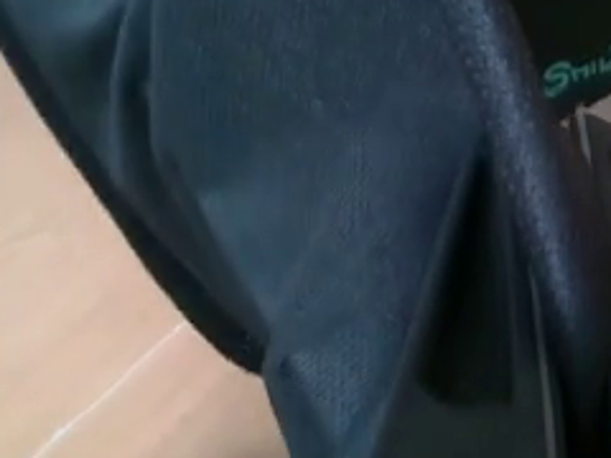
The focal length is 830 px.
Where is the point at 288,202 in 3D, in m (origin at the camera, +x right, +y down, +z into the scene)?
(-0.003, -0.005, 0.170)

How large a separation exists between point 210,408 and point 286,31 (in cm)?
110.2

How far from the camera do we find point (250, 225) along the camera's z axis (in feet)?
0.607

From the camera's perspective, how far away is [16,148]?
4.632 ft

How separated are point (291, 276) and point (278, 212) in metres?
0.014

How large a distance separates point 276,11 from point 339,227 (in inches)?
1.62

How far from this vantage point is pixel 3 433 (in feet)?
4.032

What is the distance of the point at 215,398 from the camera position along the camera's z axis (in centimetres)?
121.2

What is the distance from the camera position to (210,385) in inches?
48.00

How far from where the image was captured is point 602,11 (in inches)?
23.16

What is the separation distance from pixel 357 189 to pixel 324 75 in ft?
0.070

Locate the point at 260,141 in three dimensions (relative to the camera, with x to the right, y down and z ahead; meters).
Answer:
(-0.008, -0.018, 0.169)

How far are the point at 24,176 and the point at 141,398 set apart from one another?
40.9cm

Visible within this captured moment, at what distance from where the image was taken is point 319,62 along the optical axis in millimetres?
144

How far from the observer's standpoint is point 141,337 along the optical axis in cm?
126.0

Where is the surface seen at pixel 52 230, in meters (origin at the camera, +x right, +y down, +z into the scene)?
(-0.367, -0.001, 1.345)

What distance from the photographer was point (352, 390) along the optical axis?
16.5cm
